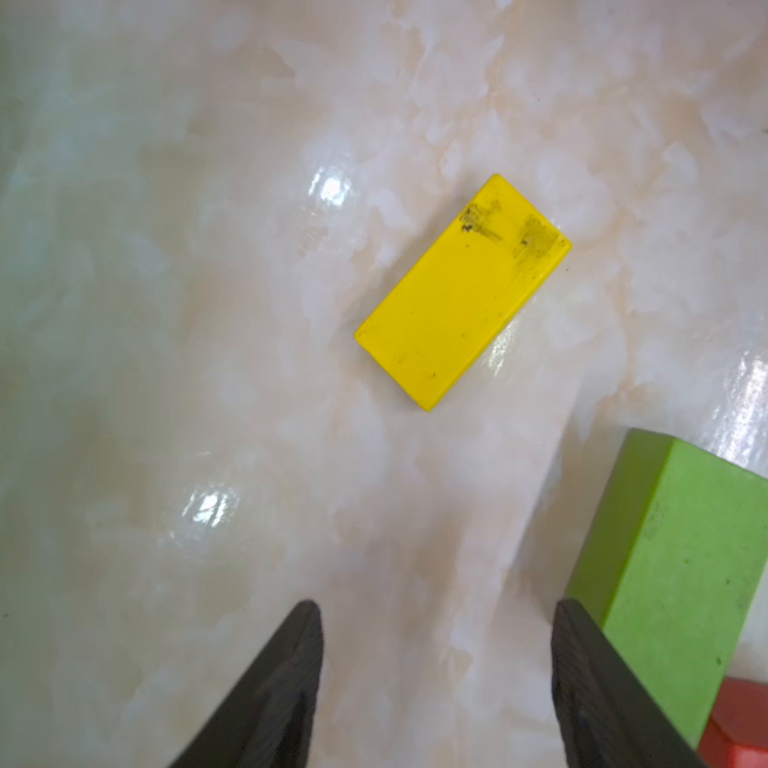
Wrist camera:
EE-frame vertical error the slanted yellow block near column 447, row 309:
Up: 4.1 centimeters.
fingertips to the slanted red block near column 765, row 742:
8.1 centimeters.
the slanted yellow block near column 447, row 309 along-axis offset from the fingertips:
5.8 centimeters.
